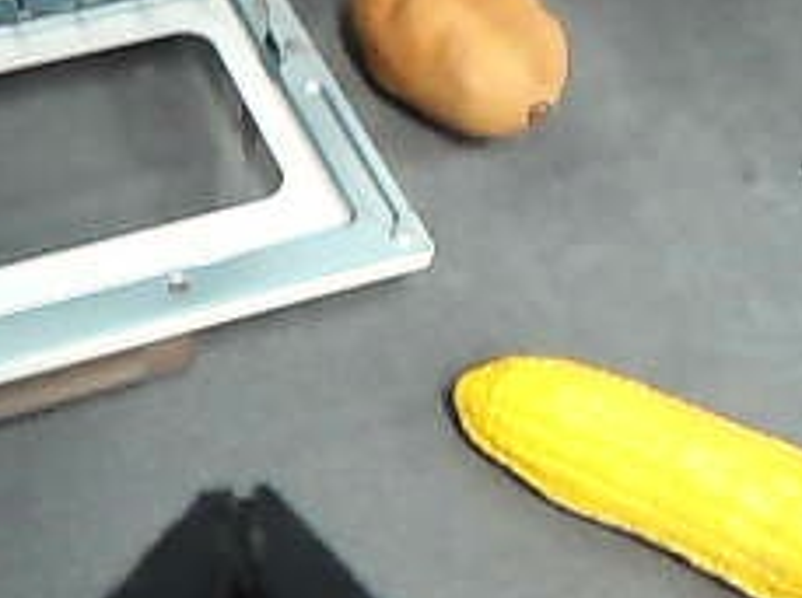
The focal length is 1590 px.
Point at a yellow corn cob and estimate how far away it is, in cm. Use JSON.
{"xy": [737, 498], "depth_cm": 47.3}
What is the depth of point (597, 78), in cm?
63.2
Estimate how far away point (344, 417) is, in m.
0.530
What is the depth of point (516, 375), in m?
0.504
